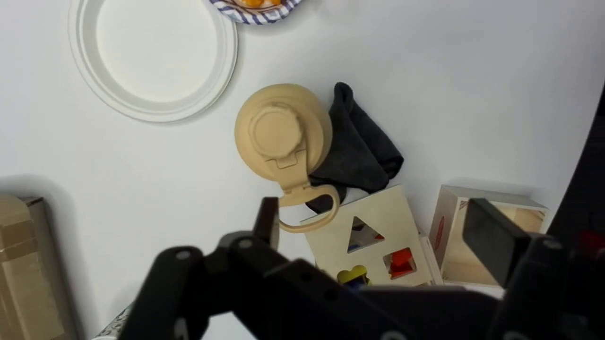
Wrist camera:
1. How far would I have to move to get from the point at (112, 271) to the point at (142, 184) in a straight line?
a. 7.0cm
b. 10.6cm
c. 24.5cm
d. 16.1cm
d.
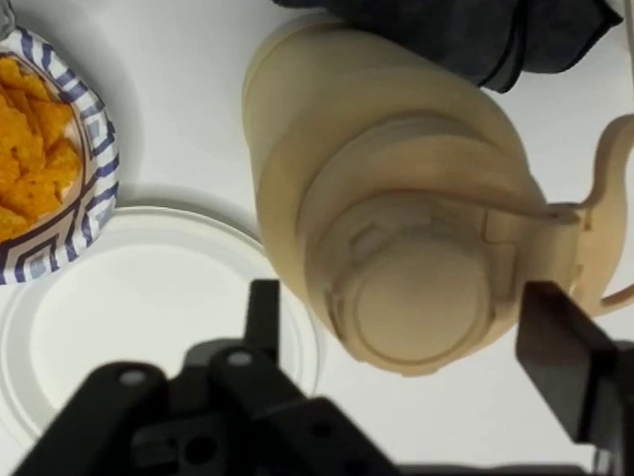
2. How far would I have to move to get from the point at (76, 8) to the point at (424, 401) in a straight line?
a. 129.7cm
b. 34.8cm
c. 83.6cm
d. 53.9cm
b.
